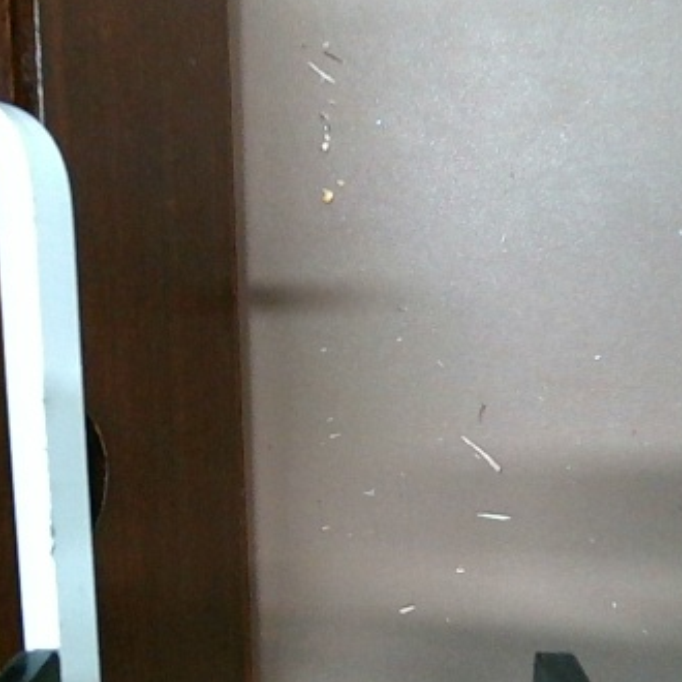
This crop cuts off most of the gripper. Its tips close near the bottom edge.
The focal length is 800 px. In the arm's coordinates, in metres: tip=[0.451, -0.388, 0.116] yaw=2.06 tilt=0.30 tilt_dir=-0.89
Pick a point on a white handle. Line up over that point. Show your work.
White handle: pixel (27, 176)
Where the gripper would land: (425, 500)
Offset right in the image ≈ -0.037 m
Offset up in the image ≈ 0.101 m
Image right, in the arm's axes = (cos(yaw), sin(yaw)) = (cos(2.06), sin(2.06)) = (-0.470, 0.883)
Image up, in the arm's axes = (-sin(yaw), cos(yaw)) = (-0.883, -0.470)
Move = offset right × image right + offset up × image up = -0.037 × (-0.470, 0.883) + 0.101 × (-0.883, -0.470) = (-0.072, -0.080) m
Target = tip + move = (0.451, -0.388) + (-0.072, -0.080) = (0.379, -0.468) m
Distance to move = √((-0.072)² + (-0.080)²) = 0.108 m
Lined up to begin with (within 0.02 m)? 0.108 ≥ 0.02, so no
